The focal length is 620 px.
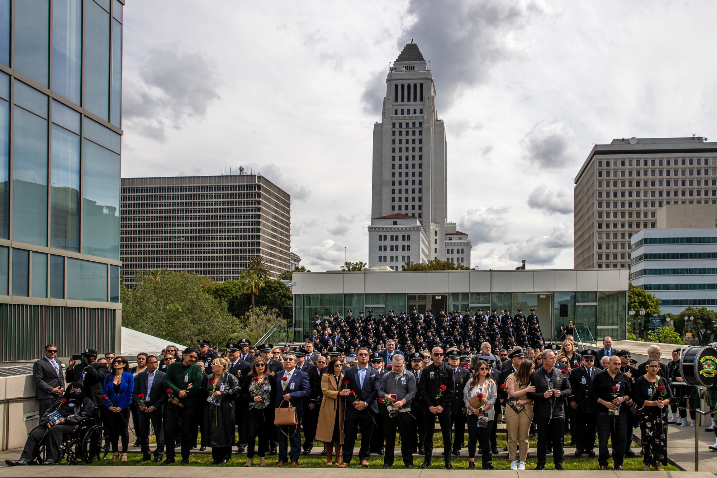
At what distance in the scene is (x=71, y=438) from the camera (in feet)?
33.6

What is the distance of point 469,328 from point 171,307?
93.3 feet

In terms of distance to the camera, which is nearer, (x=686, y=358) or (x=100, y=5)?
(x=686, y=358)

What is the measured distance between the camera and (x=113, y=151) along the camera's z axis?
70.1 feet

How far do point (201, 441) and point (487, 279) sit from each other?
87.1 feet

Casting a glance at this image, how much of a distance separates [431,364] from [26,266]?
41.0ft

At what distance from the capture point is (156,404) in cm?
1032

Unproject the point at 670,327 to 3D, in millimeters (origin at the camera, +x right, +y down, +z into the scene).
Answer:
(30745, 8714, 60688)

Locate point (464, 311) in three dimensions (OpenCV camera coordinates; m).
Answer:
(6.10, 4.19, 35.53)

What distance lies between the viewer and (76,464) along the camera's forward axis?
10.1m

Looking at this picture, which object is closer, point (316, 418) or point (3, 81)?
point (316, 418)

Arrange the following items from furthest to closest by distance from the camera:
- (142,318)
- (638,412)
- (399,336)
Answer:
1. (142,318)
2. (399,336)
3. (638,412)

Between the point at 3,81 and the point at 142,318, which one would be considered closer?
the point at 3,81

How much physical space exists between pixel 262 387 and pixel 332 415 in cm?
122

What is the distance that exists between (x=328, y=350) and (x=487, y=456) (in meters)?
11.6

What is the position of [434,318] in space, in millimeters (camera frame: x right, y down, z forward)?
(3698, 3881, 29938)

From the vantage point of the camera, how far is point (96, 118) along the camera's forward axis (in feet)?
66.9

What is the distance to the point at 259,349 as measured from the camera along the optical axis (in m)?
12.1

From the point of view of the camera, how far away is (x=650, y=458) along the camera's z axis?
30.1 ft

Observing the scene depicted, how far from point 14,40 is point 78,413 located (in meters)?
11.5

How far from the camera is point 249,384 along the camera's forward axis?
10227mm

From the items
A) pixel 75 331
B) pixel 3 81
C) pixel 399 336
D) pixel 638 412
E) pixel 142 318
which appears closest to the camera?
pixel 638 412

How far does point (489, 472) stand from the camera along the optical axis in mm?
8805
